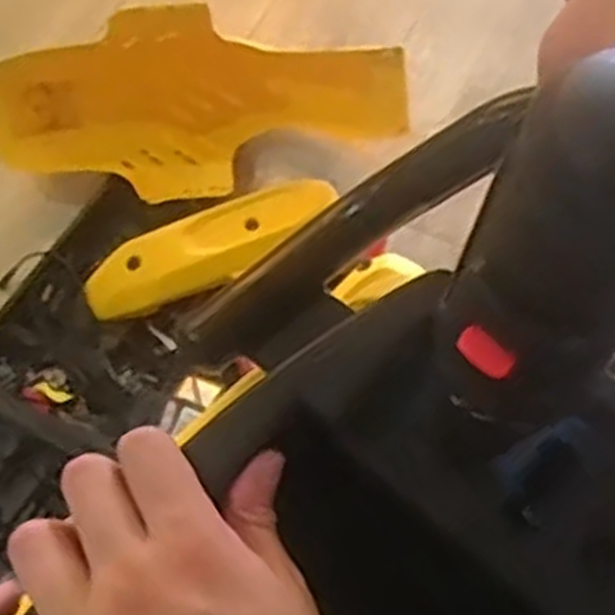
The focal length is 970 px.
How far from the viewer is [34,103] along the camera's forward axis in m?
1.19

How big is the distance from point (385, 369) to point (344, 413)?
0.02 meters

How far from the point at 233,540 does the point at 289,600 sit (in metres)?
0.03

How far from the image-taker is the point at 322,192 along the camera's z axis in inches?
43.11

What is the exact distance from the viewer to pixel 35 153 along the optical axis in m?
1.20

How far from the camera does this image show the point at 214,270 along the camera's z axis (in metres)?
1.08

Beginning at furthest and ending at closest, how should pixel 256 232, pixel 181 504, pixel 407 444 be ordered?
pixel 256 232 > pixel 407 444 > pixel 181 504

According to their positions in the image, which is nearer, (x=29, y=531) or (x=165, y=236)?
(x=29, y=531)

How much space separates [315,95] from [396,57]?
6.86 inches

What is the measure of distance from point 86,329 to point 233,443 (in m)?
0.77

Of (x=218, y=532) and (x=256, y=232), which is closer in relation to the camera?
(x=218, y=532)

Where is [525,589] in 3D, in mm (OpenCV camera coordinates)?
(83, 108, 361)

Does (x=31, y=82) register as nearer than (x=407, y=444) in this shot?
No

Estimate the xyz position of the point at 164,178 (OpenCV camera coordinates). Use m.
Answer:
(-0.164, -0.148, 1.151)

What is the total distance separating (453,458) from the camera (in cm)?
36.8

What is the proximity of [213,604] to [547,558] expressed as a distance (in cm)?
13.2

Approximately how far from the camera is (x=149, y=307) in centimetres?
108.8

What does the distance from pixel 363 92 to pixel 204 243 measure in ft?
0.80

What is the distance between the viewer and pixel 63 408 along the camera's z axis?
1.07 meters

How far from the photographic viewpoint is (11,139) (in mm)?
1182

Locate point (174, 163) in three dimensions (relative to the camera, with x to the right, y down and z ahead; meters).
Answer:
(-0.159, -0.172, 1.196)

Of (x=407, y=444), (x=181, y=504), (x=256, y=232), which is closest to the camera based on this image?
(x=181, y=504)

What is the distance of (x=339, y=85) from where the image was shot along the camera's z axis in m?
1.12
